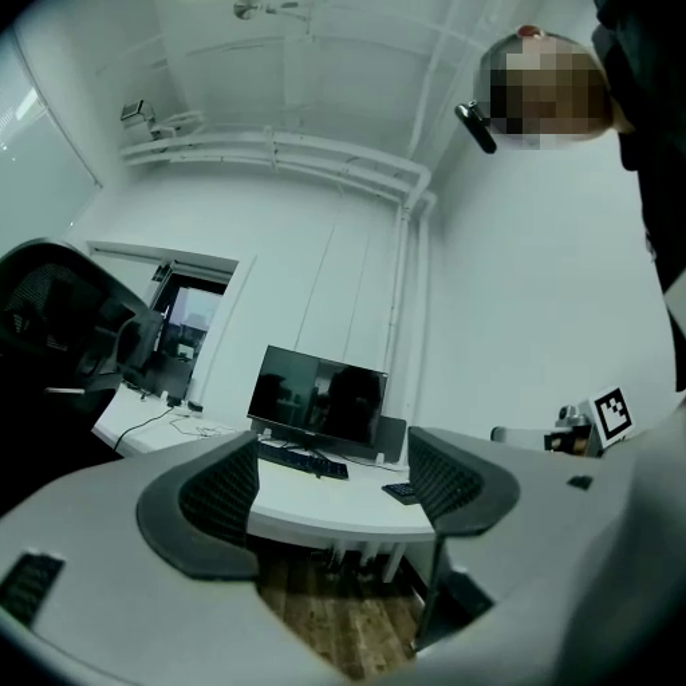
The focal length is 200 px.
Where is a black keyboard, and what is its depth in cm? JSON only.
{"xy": [306, 462], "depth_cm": 70.2}
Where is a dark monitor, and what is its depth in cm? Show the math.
Pixel: (315, 397)
Endpoints: (258, 383), (379, 411)
Size in pixels = √((379 - 258)² + (411 - 383)²) = 124 px
Physical size ≈ 59.4 cm
Depth = focal length × physical size / size in pixels = 200 × 59.4 / 124 = 95.8 cm
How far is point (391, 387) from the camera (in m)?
1.199
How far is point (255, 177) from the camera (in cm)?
160.5
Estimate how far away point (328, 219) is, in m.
1.539
